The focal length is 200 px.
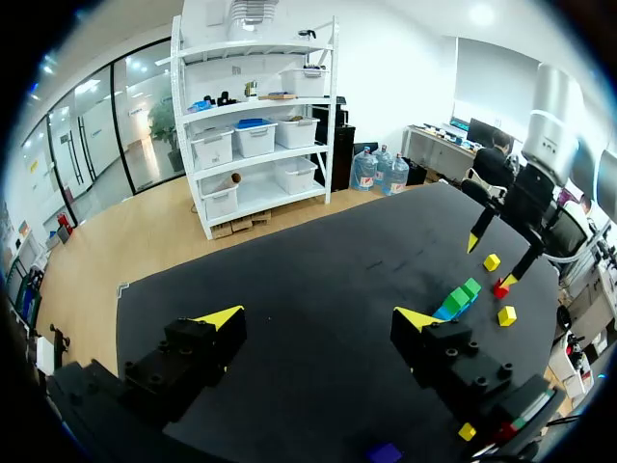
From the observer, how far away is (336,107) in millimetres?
1651

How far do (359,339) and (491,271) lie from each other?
39.1 centimetres

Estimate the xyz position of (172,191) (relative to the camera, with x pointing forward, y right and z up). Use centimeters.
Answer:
(210.8, -190.0, 57.9)

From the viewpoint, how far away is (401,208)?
55.5cm

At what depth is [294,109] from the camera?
5.385 feet

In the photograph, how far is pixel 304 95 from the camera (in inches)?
47.55

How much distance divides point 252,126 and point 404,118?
2.05m

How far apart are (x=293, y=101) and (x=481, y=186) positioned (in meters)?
1.58

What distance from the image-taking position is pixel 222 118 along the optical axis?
4.482 ft

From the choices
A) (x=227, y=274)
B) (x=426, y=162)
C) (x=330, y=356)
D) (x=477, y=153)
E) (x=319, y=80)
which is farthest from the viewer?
(x=426, y=162)

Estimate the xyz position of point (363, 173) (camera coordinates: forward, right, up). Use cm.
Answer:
(200.7, 48.0, 65.2)

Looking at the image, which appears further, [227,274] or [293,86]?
[293,86]

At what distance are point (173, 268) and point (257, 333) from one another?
23.9 centimetres

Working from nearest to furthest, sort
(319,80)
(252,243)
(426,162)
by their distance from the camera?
(252,243) → (319,80) → (426,162)

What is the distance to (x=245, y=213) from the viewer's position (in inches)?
59.11

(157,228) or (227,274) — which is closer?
(227,274)

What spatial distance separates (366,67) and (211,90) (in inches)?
63.40

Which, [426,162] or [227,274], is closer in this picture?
[227,274]

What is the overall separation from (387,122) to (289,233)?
7.844ft

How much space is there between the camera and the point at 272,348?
0.832 ft

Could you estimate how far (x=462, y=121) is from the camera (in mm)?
2168

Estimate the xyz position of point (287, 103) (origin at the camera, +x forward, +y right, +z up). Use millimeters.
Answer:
(1197, -210, 927)

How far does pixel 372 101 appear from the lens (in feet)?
6.22
